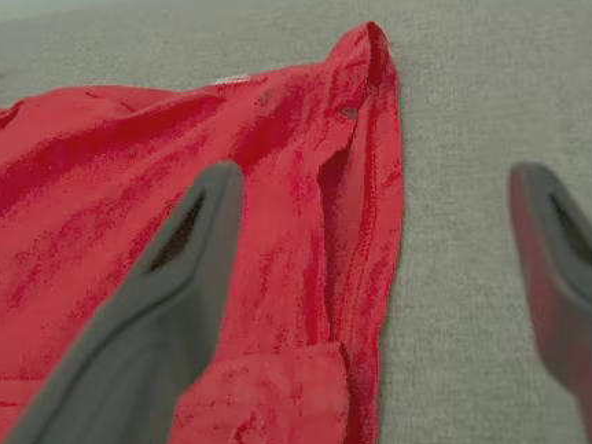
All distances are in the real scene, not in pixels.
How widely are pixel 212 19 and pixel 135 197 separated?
0.163 meters

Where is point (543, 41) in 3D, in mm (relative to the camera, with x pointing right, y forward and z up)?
(117, 301, 86)

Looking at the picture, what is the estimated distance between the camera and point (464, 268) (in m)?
0.230

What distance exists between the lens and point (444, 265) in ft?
0.765

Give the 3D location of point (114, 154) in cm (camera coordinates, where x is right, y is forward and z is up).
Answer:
(-8.2, 31.3, 3.2)

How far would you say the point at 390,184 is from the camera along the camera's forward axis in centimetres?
26.2

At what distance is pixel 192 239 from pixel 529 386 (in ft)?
0.475

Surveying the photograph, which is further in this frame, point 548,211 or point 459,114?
point 459,114

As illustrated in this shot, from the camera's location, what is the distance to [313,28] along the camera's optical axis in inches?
14.32

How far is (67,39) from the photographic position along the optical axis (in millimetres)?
436

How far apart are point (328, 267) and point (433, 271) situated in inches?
1.48

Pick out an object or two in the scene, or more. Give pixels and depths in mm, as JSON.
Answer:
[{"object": "garment", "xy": [40, 208], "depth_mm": 303}]

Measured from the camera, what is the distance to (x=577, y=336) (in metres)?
0.079

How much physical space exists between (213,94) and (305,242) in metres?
0.108

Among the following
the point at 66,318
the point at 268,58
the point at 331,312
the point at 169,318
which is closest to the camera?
the point at 169,318

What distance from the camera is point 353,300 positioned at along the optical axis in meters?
0.231

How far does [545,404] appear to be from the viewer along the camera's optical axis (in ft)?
0.644

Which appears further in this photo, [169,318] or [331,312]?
[331,312]
